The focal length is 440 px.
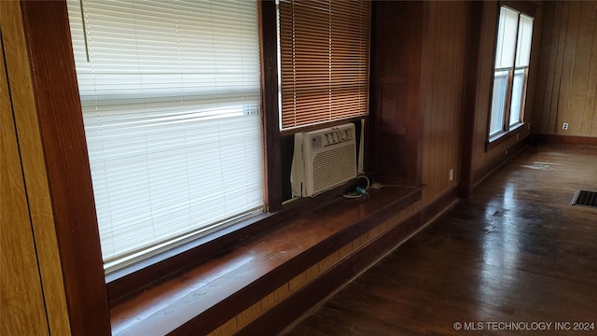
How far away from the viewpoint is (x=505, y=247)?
325cm

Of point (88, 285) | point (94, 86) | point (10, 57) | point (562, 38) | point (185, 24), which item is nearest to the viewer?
point (10, 57)

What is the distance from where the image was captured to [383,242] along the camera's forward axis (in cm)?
317

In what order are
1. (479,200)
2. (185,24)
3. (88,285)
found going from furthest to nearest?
1. (479,200)
2. (185,24)
3. (88,285)

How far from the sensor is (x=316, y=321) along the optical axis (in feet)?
7.80

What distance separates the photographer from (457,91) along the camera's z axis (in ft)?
13.8

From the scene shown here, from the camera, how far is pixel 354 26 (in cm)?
315

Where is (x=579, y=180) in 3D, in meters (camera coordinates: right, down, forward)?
(3.16, 0.14, 5.00)

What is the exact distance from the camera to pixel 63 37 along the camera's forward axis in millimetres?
1210

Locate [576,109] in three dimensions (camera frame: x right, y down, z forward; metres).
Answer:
(4.35, -0.91, 6.96)

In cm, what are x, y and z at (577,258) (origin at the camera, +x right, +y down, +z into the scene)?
(191, 62, 304)

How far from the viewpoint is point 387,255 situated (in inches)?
125

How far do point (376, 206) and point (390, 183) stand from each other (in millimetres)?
589

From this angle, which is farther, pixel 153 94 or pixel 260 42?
pixel 260 42

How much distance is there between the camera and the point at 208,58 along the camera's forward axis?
2.08 metres

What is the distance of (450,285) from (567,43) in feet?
19.3

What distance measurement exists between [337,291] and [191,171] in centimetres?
120

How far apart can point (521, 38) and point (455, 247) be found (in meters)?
4.10

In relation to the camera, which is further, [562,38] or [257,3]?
[562,38]

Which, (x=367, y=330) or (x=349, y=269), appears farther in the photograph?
(x=349, y=269)

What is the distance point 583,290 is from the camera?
261 cm

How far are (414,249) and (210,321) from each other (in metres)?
1.91

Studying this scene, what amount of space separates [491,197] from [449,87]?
50.7 inches
